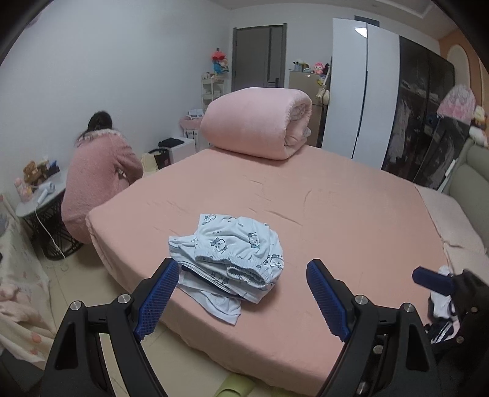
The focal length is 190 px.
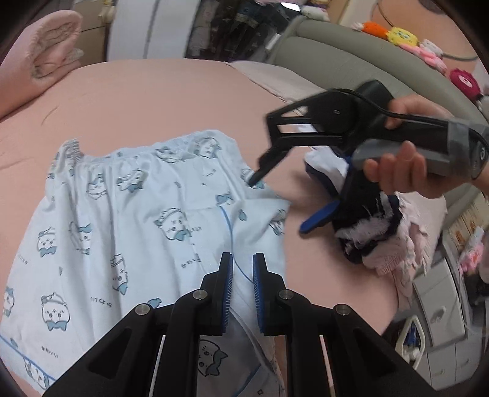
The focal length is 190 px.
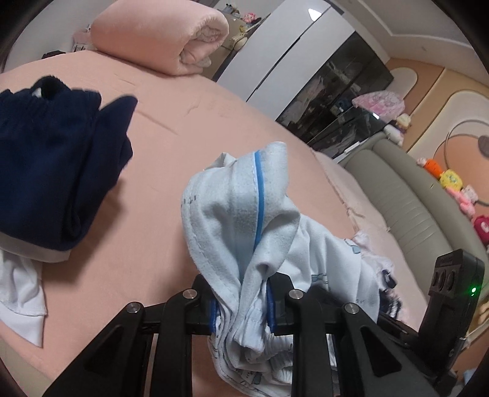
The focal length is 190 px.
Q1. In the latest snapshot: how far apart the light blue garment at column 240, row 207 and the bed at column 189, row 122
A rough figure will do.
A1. It comes to 36 cm.

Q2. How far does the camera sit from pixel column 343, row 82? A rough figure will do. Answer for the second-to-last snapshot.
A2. 67 cm or so.

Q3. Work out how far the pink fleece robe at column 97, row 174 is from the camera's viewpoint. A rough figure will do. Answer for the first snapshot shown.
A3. Around 78 cm.

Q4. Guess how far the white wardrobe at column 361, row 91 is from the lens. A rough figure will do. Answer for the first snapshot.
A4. Roughly 129 cm.

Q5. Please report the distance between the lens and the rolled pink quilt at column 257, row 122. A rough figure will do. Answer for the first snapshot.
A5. The camera is 88 cm from the rolled pink quilt at column 257, row 122.

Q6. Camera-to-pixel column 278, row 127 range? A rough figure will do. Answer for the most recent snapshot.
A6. It's roughly 98 cm from the lens.

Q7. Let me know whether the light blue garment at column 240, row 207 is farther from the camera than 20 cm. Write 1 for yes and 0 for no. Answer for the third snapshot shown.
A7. 0

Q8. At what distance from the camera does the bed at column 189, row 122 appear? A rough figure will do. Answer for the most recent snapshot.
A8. Its depth is about 37 cm.

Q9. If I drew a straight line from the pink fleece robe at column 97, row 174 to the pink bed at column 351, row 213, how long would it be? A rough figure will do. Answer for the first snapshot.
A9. About 122 cm, straight-line.

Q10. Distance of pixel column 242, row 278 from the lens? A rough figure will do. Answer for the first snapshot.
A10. Around 34 cm.

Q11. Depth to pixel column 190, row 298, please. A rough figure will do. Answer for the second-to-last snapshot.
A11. That's 7 cm.

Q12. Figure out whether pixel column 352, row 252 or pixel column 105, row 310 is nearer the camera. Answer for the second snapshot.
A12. Pixel column 105, row 310, I think.

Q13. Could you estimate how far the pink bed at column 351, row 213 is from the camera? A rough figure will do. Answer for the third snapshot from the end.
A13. It's roughly 63 cm from the lens.

